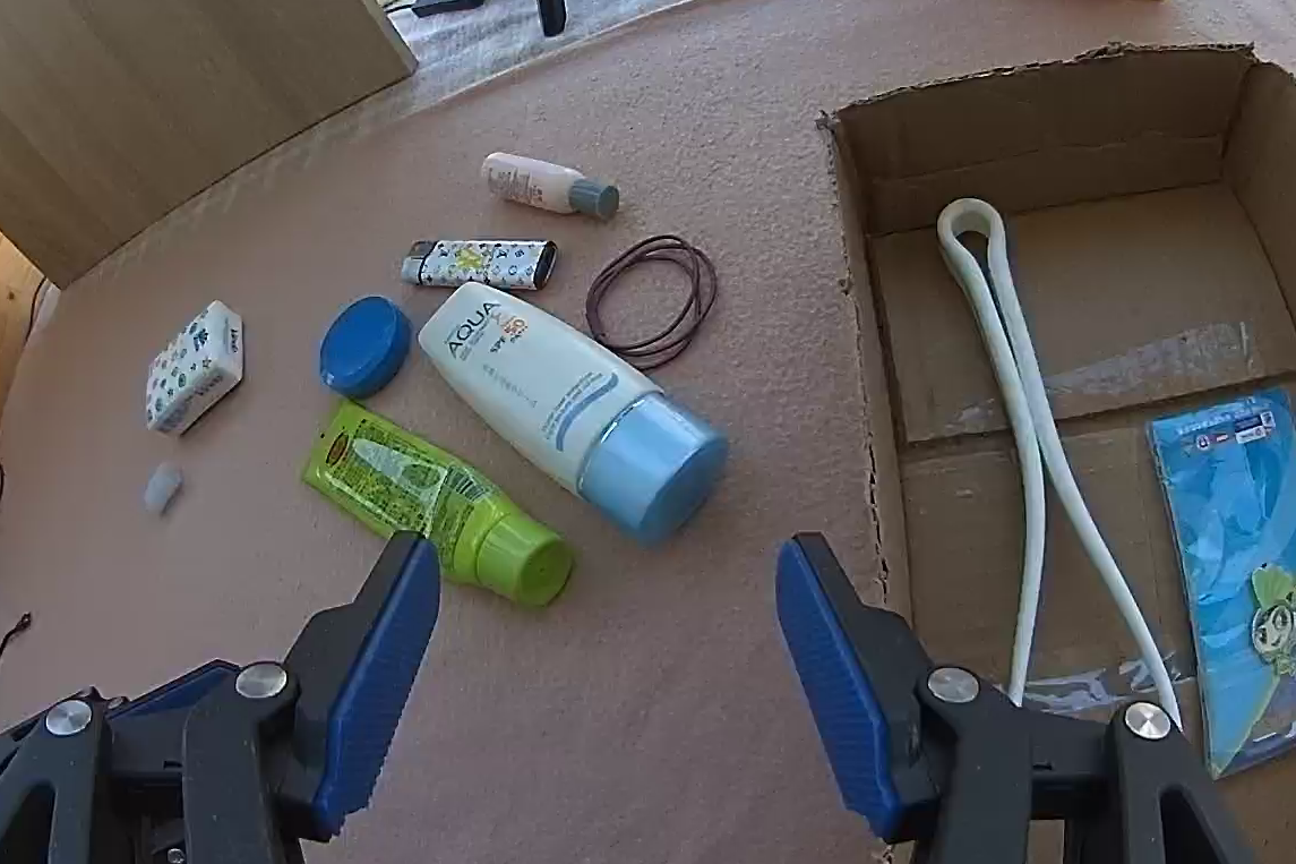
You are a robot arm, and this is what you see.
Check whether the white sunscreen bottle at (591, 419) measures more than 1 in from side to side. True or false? True.
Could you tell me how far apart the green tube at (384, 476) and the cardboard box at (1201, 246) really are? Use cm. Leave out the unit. 33.0
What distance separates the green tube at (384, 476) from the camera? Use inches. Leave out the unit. 11.0
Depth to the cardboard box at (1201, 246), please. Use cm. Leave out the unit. 17.5
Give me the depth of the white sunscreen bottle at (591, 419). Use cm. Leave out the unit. 22.5
